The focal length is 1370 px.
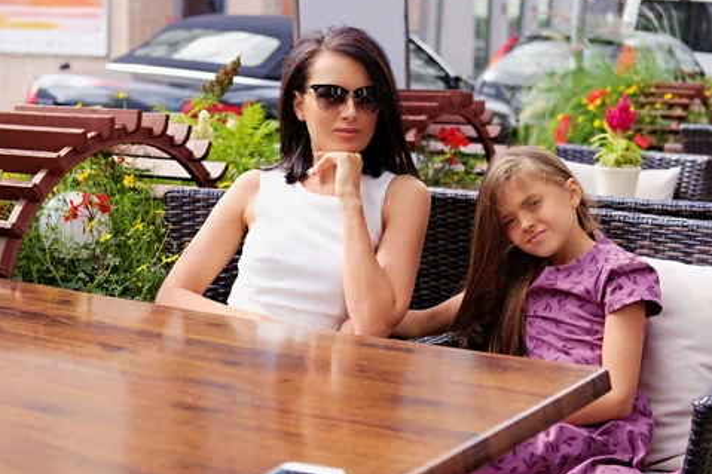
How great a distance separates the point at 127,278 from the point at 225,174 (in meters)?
0.51

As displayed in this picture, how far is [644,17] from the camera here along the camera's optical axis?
14.4 meters

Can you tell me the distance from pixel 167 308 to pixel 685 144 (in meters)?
4.35

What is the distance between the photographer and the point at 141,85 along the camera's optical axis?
28.2 ft

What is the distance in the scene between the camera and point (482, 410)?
1832 mm

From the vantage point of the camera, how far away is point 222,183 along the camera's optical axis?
3942 millimetres

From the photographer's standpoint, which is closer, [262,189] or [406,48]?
[262,189]

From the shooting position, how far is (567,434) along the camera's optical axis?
102 inches

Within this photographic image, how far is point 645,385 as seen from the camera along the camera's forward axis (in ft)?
9.29

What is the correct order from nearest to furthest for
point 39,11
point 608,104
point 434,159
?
point 434,159, point 608,104, point 39,11

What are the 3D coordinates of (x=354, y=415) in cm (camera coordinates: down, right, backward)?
(23, 0, -181)

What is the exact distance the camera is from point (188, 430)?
5.70 feet

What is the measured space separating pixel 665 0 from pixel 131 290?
1248 centimetres

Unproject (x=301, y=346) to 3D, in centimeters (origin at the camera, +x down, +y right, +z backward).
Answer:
(18, -9, -219)

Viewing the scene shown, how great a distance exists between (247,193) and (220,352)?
0.94m

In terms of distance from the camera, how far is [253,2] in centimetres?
2014

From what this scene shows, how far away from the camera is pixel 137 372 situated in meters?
2.02

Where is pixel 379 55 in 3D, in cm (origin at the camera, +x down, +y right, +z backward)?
(-39, 5, -293)

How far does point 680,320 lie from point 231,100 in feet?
19.8

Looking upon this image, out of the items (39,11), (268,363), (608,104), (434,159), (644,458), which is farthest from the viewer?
(39,11)

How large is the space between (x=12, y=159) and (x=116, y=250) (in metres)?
0.49

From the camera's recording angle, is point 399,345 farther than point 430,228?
No

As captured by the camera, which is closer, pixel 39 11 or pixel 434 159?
pixel 434 159
